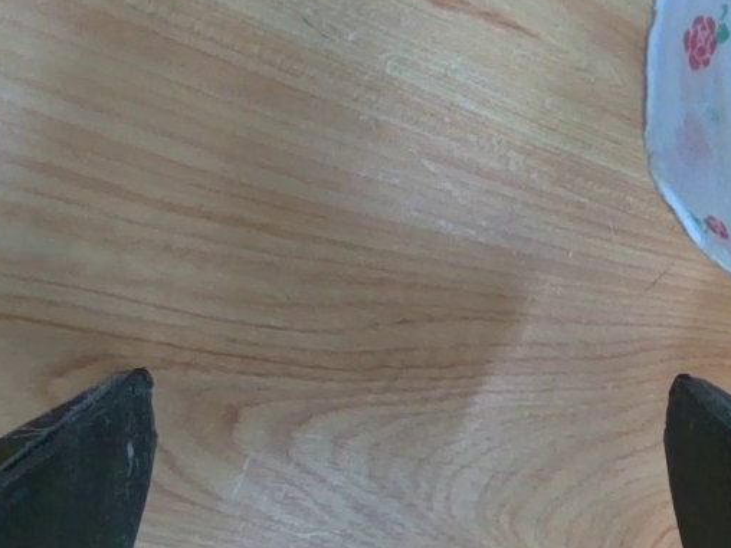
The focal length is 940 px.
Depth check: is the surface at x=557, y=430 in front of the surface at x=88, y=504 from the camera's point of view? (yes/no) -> no
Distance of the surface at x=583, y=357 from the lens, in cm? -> It's 18 centimeters away.
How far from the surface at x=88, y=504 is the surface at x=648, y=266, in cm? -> approx 12 centimeters
